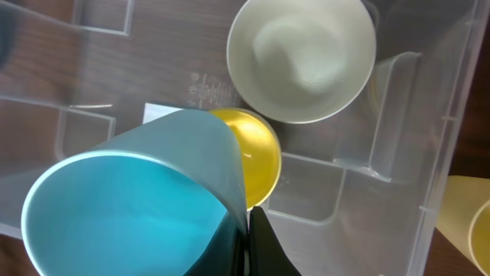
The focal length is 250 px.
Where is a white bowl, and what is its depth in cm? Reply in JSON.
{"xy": [302, 48], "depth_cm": 25.3}
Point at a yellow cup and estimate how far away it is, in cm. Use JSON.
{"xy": [250, 127], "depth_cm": 20.2}
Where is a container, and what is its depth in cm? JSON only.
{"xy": [353, 209], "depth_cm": 26.8}
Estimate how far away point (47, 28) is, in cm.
31.6
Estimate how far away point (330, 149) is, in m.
0.268
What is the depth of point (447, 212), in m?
0.209
